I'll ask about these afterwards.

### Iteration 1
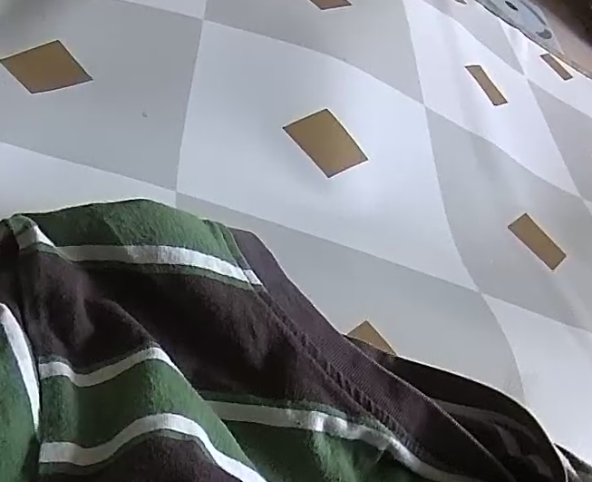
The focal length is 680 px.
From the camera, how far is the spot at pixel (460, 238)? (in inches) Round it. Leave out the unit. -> 16

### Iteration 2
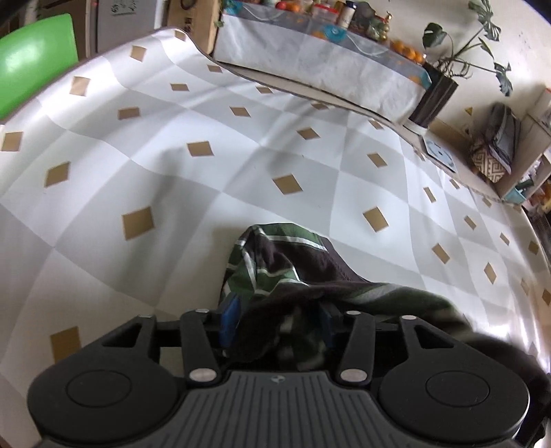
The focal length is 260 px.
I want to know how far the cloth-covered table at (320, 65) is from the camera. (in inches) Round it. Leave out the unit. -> 46
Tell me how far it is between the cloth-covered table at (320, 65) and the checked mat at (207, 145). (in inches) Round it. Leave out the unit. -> 45
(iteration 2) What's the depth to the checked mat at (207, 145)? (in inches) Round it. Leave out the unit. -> 17
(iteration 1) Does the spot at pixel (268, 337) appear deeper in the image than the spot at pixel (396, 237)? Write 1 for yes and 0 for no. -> 0
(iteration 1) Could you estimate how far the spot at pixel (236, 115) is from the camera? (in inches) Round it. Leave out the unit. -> 15
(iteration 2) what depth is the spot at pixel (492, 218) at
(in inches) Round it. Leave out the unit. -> 25
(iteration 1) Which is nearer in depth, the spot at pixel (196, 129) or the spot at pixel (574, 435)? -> spot at pixel (574, 435)
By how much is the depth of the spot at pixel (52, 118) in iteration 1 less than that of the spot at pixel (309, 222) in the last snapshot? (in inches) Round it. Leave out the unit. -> 2
